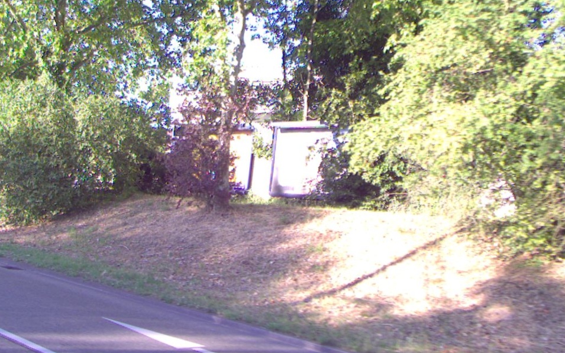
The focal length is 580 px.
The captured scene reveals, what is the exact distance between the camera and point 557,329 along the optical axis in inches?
366

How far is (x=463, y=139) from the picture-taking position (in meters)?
9.11

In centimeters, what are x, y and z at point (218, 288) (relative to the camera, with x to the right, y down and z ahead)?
(-138, 230, 1225)

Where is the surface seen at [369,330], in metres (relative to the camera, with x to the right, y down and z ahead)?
(1.41, 2.43, 9.46)

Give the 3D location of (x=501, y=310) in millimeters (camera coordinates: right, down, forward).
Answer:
(3736, 2210, 10055)

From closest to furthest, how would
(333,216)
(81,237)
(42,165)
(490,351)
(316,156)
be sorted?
(490,351) < (333,216) < (81,237) < (42,165) < (316,156)

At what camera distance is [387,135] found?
11.2 m

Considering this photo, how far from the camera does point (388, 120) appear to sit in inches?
460

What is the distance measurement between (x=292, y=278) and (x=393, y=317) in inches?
124

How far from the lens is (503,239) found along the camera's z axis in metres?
13.0

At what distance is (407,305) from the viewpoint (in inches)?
423

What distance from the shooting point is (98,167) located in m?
21.0

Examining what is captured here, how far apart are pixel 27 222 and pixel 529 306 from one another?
17229 mm

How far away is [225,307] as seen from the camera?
10208 millimetres

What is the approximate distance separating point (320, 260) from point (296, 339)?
16.9 feet

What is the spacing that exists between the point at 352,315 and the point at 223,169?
26.2 feet

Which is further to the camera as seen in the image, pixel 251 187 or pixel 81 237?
pixel 251 187

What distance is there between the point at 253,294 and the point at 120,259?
4978 millimetres

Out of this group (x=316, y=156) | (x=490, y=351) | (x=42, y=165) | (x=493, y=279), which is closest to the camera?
(x=490, y=351)

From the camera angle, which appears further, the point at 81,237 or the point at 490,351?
the point at 81,237

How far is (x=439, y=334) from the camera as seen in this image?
9331mm

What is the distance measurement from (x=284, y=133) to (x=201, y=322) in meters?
15.1

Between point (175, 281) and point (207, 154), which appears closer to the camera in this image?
point (175, 281)
